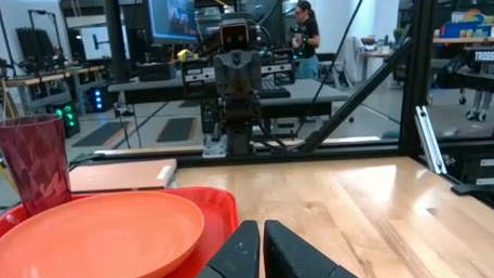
If you ran np.fliplr on the photo, which side would the cup appear on, left or right? right
Rotating the image by a full turn, which half holds the cup, right or left? left
Suppose the planner mirrors the frame horizontally. Which side, left or right, holds the plate located at (90,251)? right
